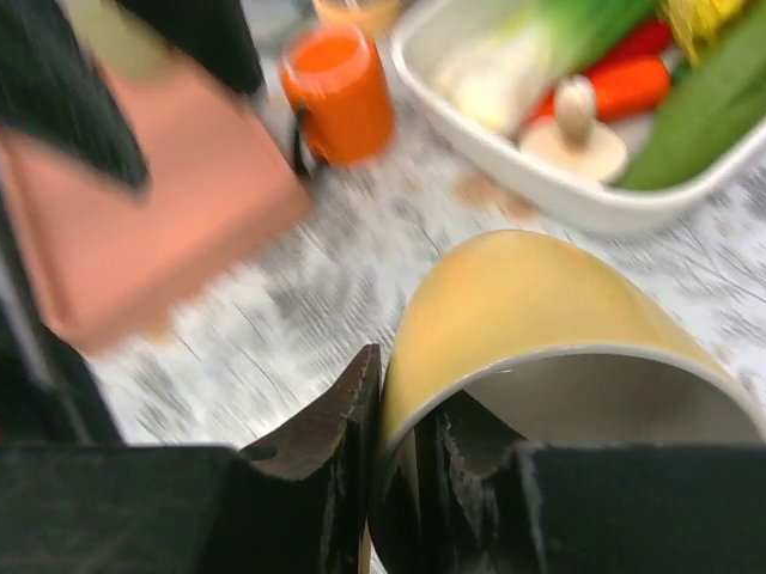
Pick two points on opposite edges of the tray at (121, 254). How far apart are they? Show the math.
True span ~ 23.2 cm
Edge pixels: (21, 249), (270, 139)
Apparent span = sqrt((270 - 21)**2 + (249 - 139)**2) = 272 px
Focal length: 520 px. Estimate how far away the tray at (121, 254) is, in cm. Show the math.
Depth = focal length * true span / apparent span = 520 * 23.2 / 272 = 44.4 cm
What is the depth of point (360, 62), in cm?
40.5
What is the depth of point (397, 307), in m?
0.395
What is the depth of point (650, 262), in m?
0.378
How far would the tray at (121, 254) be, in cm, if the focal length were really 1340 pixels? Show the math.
Depth = focal length * true span / apparent span = 1340 * 23.2 / 272 = 114.3 cm
